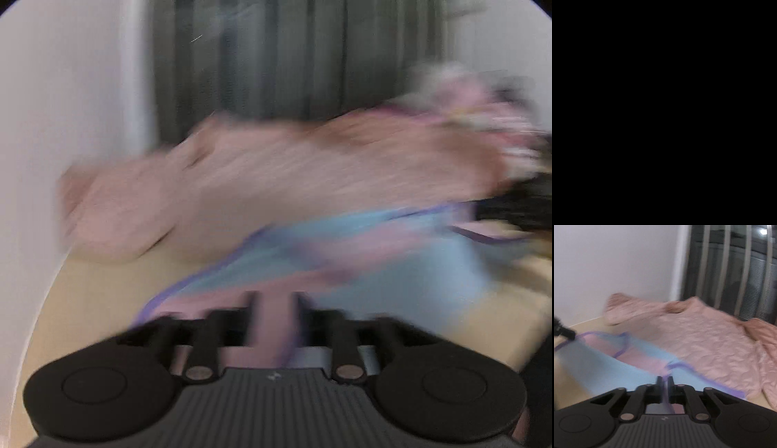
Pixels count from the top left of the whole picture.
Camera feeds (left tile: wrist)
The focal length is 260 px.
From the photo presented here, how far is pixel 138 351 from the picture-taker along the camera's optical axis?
62mm

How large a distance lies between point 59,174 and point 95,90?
0.266 metres

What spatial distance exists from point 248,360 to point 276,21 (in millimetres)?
930

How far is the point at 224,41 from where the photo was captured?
638mm

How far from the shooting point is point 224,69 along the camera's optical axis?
0.688 metres

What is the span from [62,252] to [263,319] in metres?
0.307

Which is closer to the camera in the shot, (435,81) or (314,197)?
(314,197)

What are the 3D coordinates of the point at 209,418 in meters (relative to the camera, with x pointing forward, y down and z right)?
(0.042, 0.038, -0.013)

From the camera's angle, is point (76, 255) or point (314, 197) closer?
point (76, 255)

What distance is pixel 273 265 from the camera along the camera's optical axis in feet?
0.953

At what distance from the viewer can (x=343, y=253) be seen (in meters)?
0.312

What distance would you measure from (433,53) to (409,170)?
765 millimetres

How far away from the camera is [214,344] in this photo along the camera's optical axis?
0.073 m

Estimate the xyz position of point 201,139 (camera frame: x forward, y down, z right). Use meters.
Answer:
(0.632, -0.252, -0.194)

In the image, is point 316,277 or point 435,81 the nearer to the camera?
point 316,277

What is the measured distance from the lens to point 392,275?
0.276 meters

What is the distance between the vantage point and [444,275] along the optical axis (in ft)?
0.887
